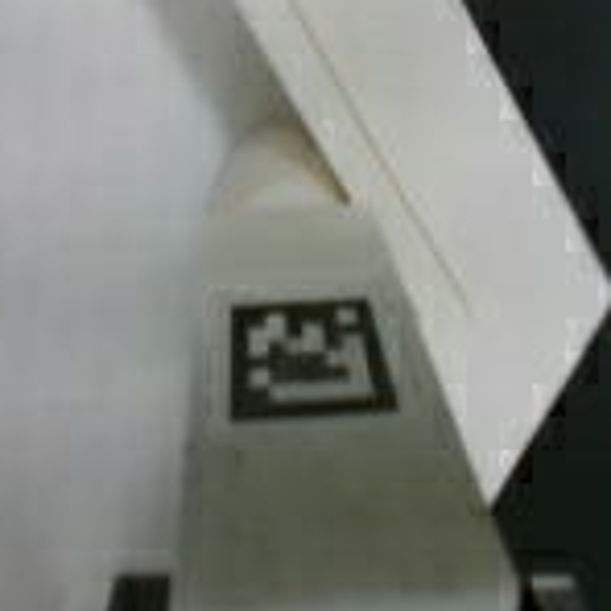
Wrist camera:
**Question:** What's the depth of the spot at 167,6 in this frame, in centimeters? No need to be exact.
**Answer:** The camera sees the spot at 167,6 at a depth of 14 cm.

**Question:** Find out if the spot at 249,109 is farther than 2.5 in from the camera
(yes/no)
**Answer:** Yes.

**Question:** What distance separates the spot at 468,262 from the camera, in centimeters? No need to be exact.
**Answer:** From where the picture was taken, the spot at 468,262 is about 13 cm away.

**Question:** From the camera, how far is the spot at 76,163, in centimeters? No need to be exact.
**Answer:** Measured from the camera, the spot at 76,163 is 14 cm away.

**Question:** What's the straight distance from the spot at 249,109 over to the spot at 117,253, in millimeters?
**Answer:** The spot at 249,109 and the spot at 117,253 are 36 mm apart.

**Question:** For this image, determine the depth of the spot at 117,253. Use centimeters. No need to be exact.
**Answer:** Looking through the camera, the spot at 117,253 is about 15 cm away.

